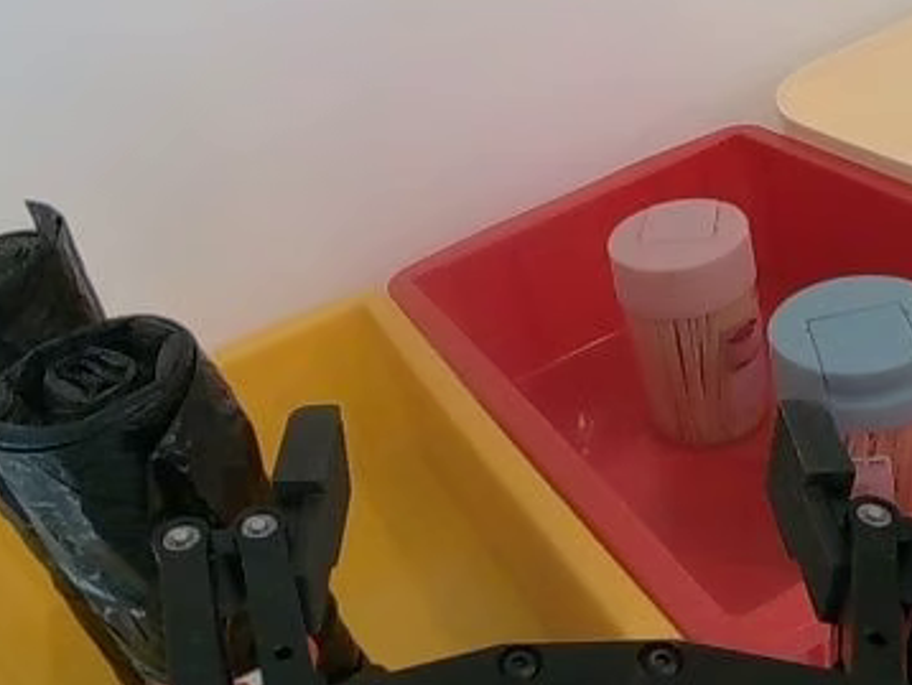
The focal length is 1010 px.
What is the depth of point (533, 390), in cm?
42.1
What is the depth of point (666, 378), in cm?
35.2
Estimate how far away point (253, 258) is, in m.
0.417
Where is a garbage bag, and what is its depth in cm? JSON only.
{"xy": [113, 429], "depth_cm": 17.0}
